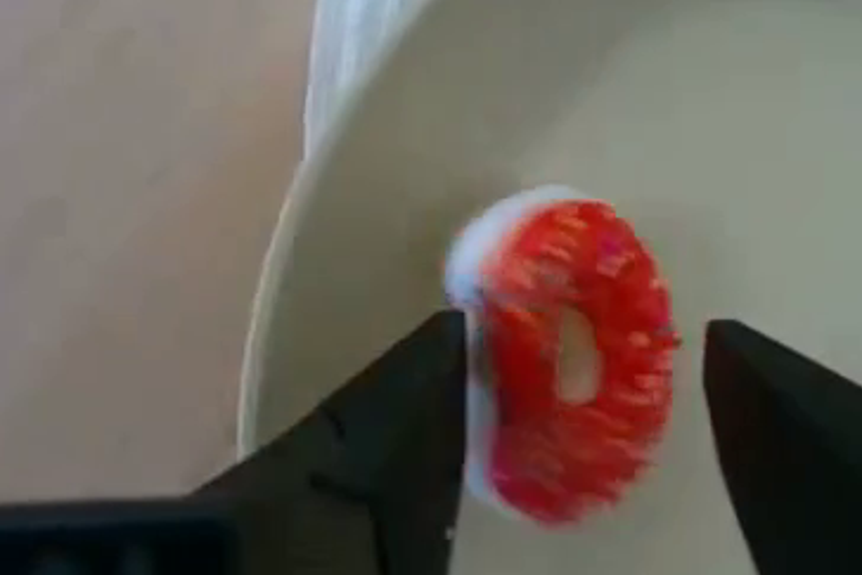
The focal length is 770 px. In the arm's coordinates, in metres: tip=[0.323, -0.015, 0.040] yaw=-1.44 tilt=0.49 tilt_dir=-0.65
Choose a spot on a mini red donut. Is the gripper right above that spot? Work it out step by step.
Mini red donut: pixel (550, 256)
Where the gripper would land: (597, 350)
Gap right in the image: about -0.007 m
Gap up in the image: about 0.014 m
Image right, in the arm's axes = (cos(yaw), sin(yaw)) = (cos(-1.44), sin(-1.44)) = (0.130, -0.991)
Image up, in the arm's axes = (-sin(yaw), cos(yaw)) = (0.991, 0.130)
Move = gap right * image right + gap up * image up = -0.007 * (0.130, -0.991) + 0.014 * (0.991, 0.130) = (0.013, 0.009) m
New position = tip + move = (0.323, -0.015) + (0.013, 0.009) = (0.336, -0.006) m
Distance to move = sqrt(0.013^2 + 0.009^2) = 0.016 m
Lined up (within 0.02 m)? 0.016 < 0.02, so yes
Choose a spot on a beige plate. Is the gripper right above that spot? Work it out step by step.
Beige plate: pixel (792, 41)
Where the gripper would land: (597, 350)
Gap right in the image: about 0.051 m
Gap up in the image: about 0.053 m
Image right, in the arm's axes = (cos(yaw), sin(yaw)) = (cos(-1.44), sin(-1.44)) = (0.130, -0.991)
Image up, in the arm's axes = (-sin(yaw), cos(yaw)) = (0.991, 0.130)
Move = gap right * image right + gap up * image up = 0.051 * (0.130, -0.991) + 0.053 * (0.991, 0.130) = (0.059, -0.044) m
New position = tip + move = (0.323, -0.015) + (0.059, -0.044) = (0.382, -0.059) m
Distance to move = sqrt(0.059^2 + (-0.044)^2) = 0.074 m
Lined up (within 0.02 m)? 0.074 >= 0.02, so no
